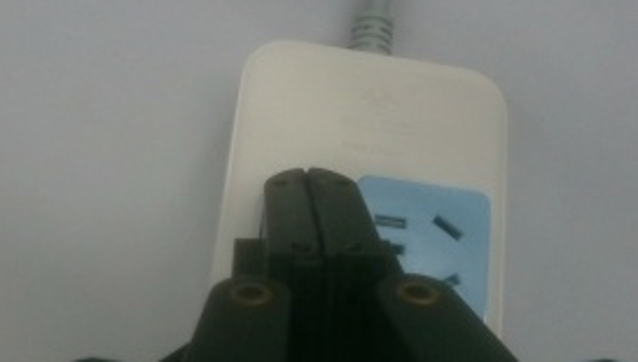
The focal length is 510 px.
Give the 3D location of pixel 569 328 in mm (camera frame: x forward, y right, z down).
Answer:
(164, 76, 45)

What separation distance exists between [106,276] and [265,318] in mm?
89

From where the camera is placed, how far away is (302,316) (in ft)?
0.261

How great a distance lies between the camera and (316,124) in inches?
5.06

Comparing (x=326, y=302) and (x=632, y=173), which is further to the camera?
(x=632, y=173)

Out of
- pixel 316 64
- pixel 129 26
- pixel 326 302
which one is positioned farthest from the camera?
pixel 129 26

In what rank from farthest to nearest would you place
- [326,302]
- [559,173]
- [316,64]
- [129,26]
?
[559,173] > [129,26] > [316,64] > [326,302]

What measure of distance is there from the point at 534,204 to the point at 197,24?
12.2 centimetres

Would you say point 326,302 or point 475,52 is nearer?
point 326,302

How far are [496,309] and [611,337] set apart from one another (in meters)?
0.062

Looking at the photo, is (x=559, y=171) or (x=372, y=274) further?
(x=559, y=171)

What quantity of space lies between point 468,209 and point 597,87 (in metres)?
0.087

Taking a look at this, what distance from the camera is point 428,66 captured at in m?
0.139

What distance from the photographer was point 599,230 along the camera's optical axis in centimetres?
17.3

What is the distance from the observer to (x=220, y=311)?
0.068 m

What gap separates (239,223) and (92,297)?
0.177 ft

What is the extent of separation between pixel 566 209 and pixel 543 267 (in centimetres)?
2.1

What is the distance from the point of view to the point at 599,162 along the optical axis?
17.8 cm

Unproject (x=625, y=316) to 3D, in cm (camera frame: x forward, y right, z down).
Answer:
(16.9, 9.4, 4.2)

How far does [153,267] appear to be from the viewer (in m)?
0.141

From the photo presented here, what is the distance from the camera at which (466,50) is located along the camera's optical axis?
0.176m

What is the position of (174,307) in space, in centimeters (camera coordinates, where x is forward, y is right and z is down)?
(14.0, -4.1, 3.6)

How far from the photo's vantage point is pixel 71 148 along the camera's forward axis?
14.3cm
